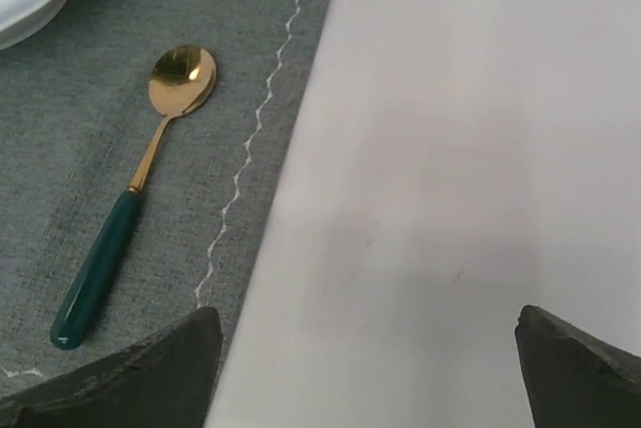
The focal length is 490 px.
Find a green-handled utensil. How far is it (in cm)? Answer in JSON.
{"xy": [183, 76], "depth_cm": 27.9}
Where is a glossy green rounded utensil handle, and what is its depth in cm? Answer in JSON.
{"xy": [82, 307], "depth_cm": 22.9}
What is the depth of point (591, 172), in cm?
24.9
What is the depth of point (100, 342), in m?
0.23
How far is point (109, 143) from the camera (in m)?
0.28
